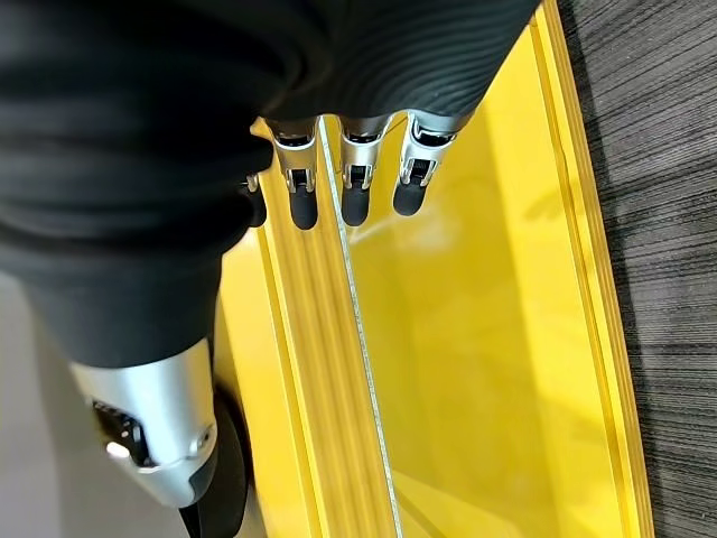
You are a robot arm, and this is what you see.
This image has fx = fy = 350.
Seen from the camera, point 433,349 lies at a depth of 460 mm.
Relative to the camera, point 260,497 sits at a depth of 203 mm.
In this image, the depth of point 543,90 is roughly 304 mm.
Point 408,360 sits 507 mm from the camera.
